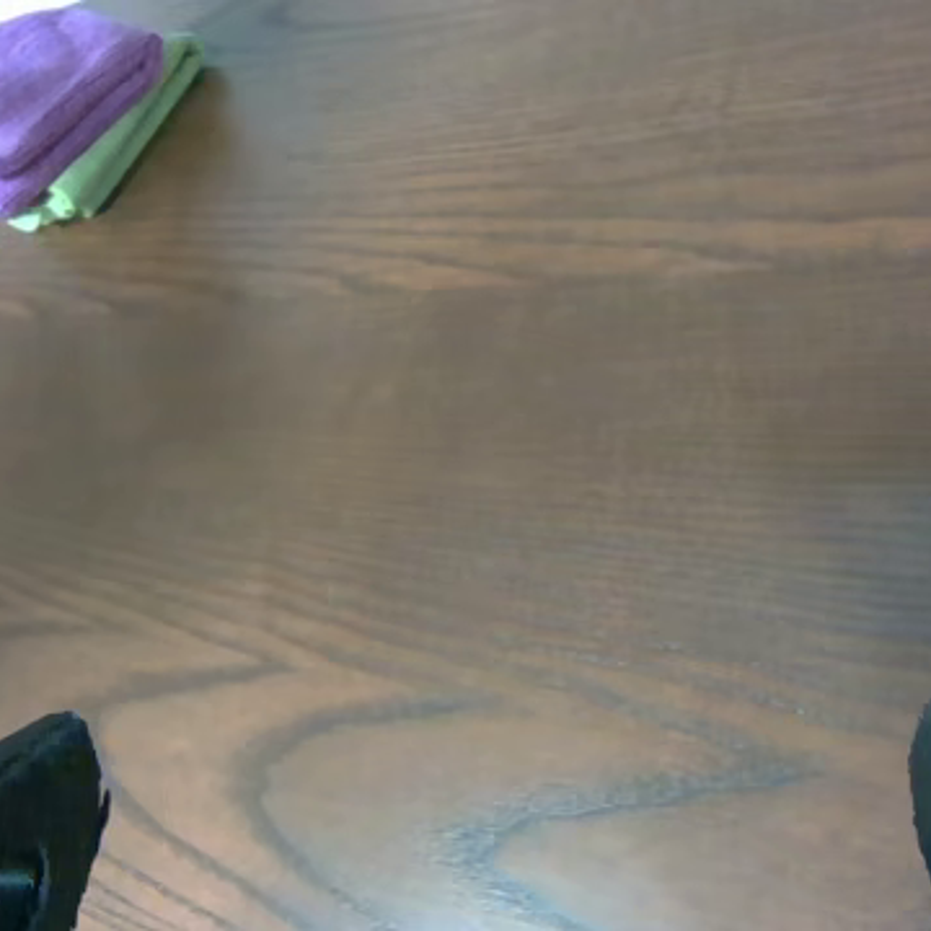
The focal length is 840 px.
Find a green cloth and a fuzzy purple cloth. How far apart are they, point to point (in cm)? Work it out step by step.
Green cloth: pixel (76, 195), depth ≈ 53.1 cm
Fuzzy purple cloth: pixel (32, 86), depth ≈ 52.1 cm
Difference across the image ≈ 6.9 cm
Depth difference = 53.1 - 52.1 = 1.0 cm
Distance = sqrt(difference across the image^2 + depth difference^2) = sqrt(6.9^2 + 1.0^2) = 7.0 cm
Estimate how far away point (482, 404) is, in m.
0.347
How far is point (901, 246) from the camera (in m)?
0.299
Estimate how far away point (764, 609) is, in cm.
26.3
